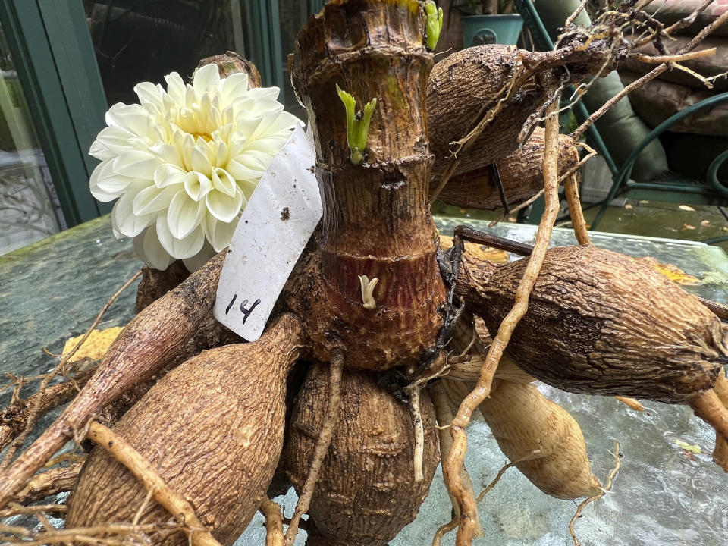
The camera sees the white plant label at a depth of 26.1 cm.
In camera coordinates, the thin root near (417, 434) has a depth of 25.7 cm.
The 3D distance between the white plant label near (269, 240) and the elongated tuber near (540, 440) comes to 17.5 cm.
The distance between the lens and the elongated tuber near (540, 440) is 29.8 cm.
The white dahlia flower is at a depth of 26.5 cm.
